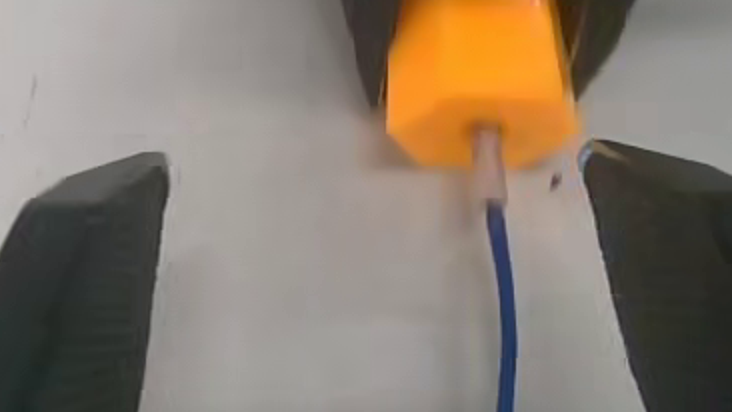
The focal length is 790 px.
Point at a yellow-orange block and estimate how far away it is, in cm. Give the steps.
Pixel: (477, 51)
Opposite edges: (391, 56), (565, 56)
Apparent size = 565 - 391 = 174 px
Physical size ≈ 2.7 cm
Distance from the camera = focal length × physical size / apparent size = 790 × 2.7 / 174 = 12.3 cm
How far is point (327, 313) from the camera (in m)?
0.129
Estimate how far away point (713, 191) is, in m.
0.074
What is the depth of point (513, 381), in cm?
11.9
